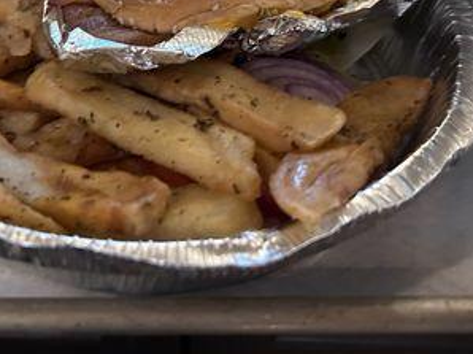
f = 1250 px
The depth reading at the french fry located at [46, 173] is 15.3 inches.
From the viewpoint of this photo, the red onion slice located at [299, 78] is 17.0 inches away.
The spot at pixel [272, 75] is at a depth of 17.0 inches.
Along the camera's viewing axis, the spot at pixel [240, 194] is 15.0 inches out.
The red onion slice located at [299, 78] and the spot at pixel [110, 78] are 2.6 inches apart.
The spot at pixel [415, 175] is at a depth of 15.0 inches.
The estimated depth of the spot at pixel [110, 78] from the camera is 16.6 inches.
